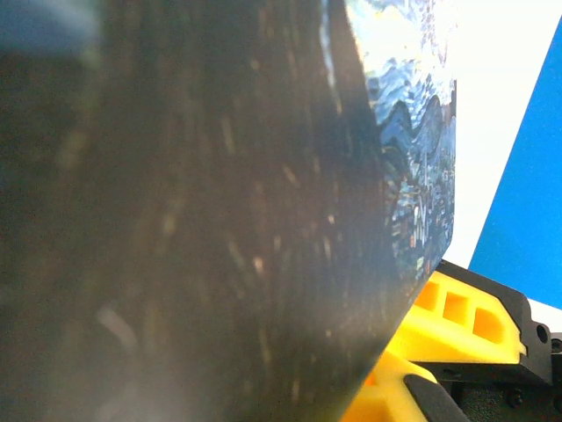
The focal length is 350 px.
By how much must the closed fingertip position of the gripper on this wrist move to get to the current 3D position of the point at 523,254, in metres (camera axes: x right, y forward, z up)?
(0.388, 0.456, -0.036)

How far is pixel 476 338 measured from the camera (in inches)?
4.25

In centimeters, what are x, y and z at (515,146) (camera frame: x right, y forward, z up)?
(36.7, 53.7, 10.1)

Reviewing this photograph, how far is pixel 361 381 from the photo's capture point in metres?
0.06

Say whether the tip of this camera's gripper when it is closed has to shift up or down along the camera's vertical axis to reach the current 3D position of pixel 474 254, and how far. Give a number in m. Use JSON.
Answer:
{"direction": "down", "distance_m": 0.040}

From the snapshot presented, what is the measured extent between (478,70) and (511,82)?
0.05 meters

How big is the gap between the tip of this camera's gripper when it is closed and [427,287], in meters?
0.05

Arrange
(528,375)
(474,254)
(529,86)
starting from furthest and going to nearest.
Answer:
(474,254), (529,86), (528,375)

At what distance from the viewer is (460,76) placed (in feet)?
1.83

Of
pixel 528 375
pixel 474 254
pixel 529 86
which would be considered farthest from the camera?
pixel 474 254

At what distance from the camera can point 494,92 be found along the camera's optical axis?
54.0cm

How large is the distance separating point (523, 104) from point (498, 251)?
234 mm

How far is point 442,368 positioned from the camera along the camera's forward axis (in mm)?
119

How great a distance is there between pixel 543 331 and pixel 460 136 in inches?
20.60

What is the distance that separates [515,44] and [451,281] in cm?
57.3

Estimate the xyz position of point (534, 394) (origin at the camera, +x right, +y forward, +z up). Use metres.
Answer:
(0.084, 0.114, -0.061)

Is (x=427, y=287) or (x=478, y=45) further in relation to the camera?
(x=478, y=45)

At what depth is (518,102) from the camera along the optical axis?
52.7 centimetres

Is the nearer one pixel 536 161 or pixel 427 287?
pixel 427 287

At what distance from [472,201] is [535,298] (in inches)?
7.09

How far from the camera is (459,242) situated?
0.59m

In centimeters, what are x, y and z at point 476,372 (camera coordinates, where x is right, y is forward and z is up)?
(6.4, 11.3, -5.3)

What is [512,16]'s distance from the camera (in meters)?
0.52

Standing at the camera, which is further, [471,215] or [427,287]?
[471,215]

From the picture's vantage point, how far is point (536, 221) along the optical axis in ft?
1.76

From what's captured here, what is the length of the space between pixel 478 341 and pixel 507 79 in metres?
0.57
